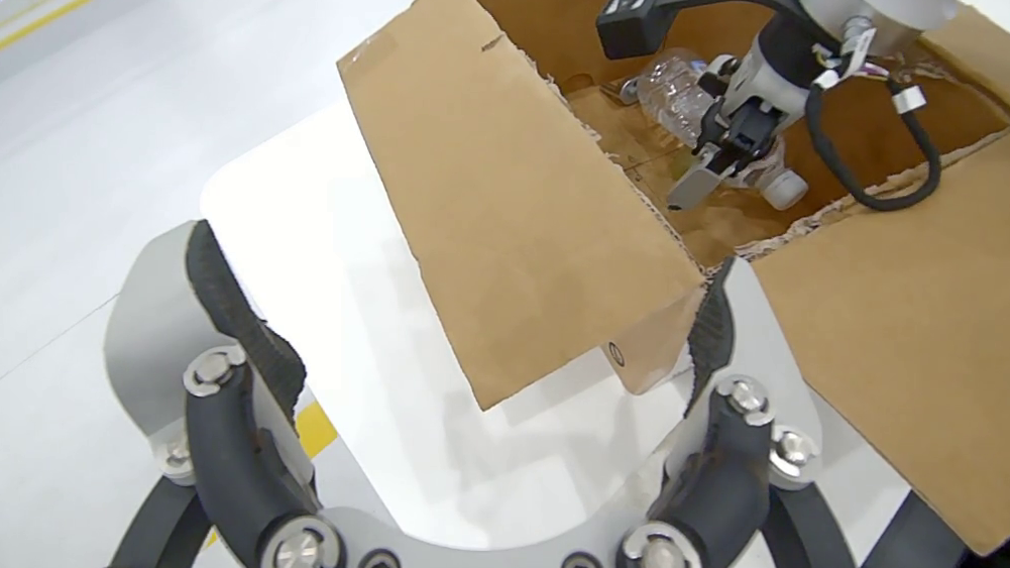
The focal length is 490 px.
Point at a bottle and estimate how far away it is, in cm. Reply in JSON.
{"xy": [671, 96], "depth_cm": 44.1}
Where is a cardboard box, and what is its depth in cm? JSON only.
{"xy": [487, 60], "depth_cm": 30.9}
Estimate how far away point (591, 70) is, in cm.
49.4
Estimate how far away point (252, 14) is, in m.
1.822
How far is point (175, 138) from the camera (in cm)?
146.9
